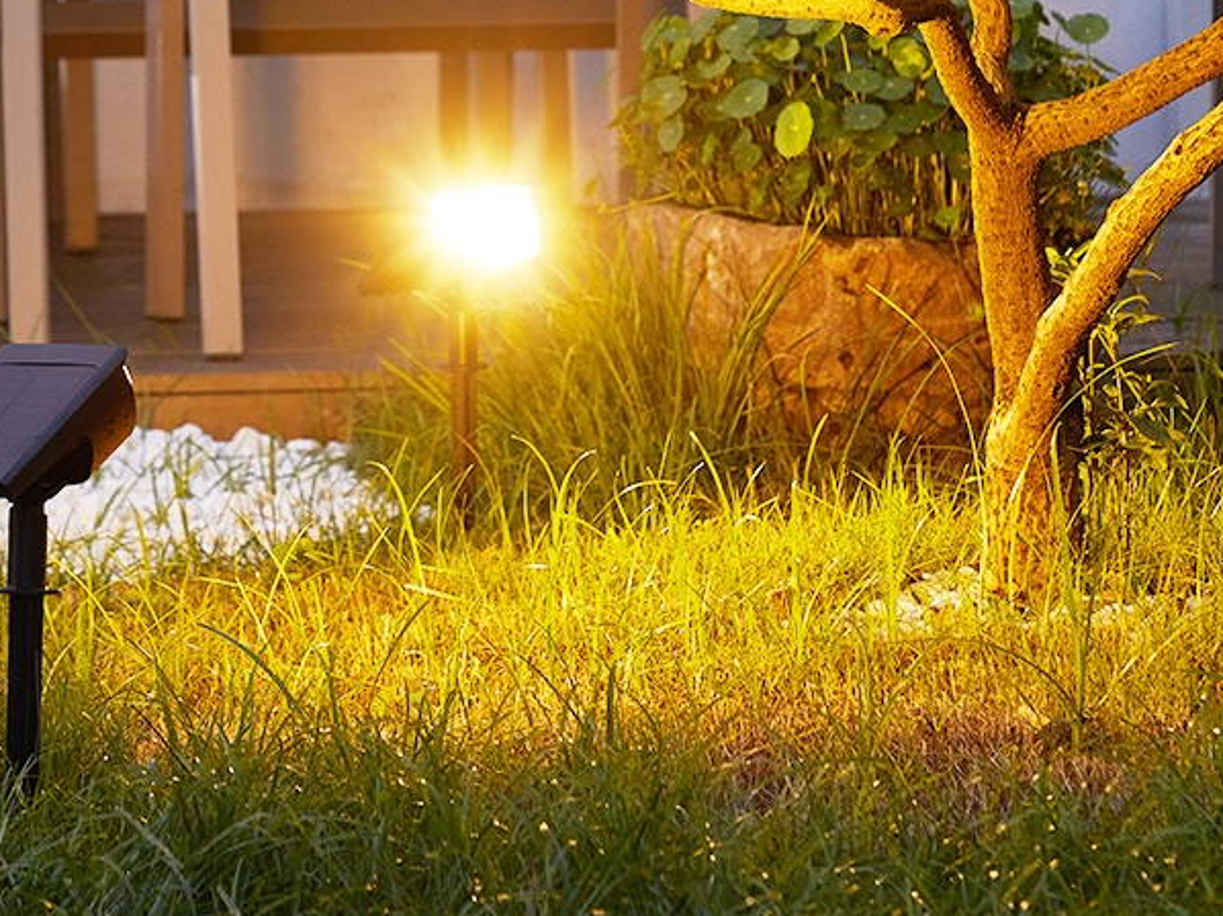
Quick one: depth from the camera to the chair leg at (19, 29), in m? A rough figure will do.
2.95 meters.
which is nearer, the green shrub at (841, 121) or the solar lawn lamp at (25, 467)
The solar lawn lamp.
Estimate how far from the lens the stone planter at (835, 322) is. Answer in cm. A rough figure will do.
256 centimeters.
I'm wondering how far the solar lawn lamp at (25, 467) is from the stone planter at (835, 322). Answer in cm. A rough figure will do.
91 centimeters.
